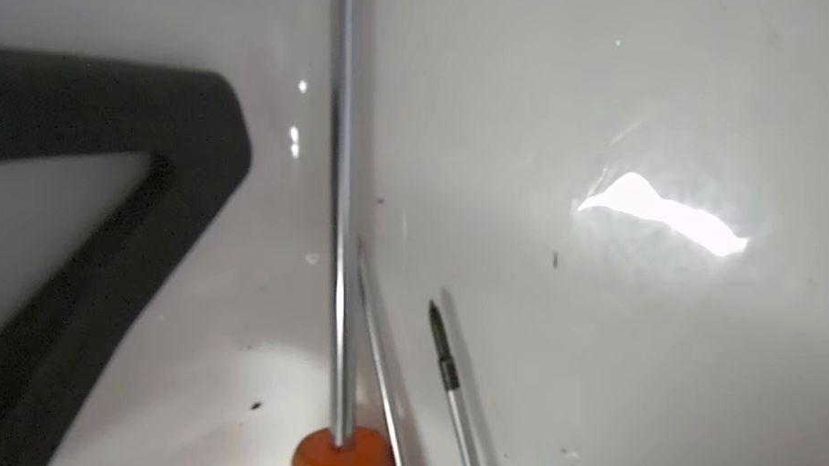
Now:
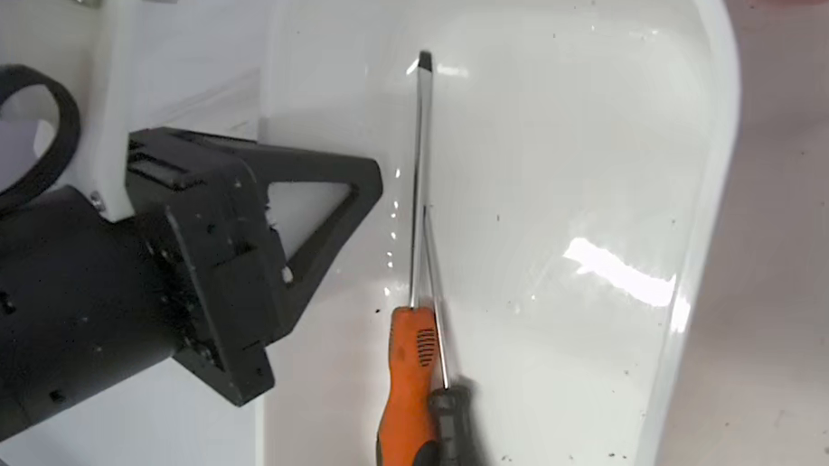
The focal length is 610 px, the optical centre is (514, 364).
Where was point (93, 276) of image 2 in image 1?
moved
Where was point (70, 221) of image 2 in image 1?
moved
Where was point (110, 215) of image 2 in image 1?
moved
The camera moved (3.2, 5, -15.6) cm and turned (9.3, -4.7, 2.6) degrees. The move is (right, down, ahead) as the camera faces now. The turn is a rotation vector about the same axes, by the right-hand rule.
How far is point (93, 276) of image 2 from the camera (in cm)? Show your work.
Same point in image 1: it moved, so can't triangulate
Estimated depth ≈ 18.0 cm
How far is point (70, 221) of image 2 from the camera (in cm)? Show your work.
Same point in image 1: it moved, so can't triangulate
Estimated depth ≈ 17.8 cm
